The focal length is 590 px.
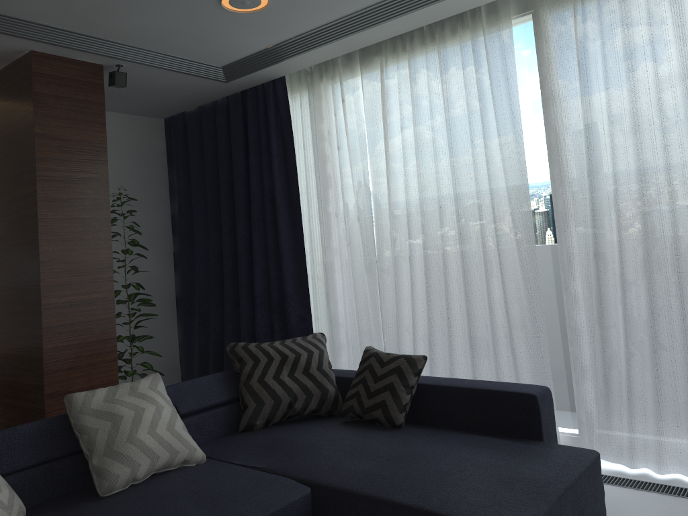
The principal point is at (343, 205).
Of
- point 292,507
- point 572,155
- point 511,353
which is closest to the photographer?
point 292,507

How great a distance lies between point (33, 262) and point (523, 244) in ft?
9.32

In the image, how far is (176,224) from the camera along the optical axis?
5.32m

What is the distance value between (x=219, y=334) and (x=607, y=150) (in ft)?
10.9

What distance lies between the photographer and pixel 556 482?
216cm

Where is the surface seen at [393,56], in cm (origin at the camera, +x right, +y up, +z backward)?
(33, 100, -398)

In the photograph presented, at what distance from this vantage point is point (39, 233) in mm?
3458

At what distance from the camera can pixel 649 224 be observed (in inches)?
113

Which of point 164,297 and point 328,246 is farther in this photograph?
point 164,297

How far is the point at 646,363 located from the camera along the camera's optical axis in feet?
9.64

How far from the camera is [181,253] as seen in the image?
5.24 metres

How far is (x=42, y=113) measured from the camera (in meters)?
3.55

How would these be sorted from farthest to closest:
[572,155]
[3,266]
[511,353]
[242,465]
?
[3,266], [511,353], [572,155], [242,465]

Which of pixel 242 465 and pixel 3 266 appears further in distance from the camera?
pixel 3 266

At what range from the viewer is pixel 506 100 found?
345 centimetres

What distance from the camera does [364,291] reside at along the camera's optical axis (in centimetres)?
410

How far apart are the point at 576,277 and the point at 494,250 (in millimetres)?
522

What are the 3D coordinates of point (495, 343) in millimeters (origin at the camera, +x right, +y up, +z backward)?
(880, -805, -3447)

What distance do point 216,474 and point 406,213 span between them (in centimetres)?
202

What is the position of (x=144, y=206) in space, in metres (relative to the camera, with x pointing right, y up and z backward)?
(-1.74, -0.01, -5.18)

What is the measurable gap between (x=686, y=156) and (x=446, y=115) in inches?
52.3

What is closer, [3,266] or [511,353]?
[511,353]

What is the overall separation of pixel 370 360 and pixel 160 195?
2942 millimetres
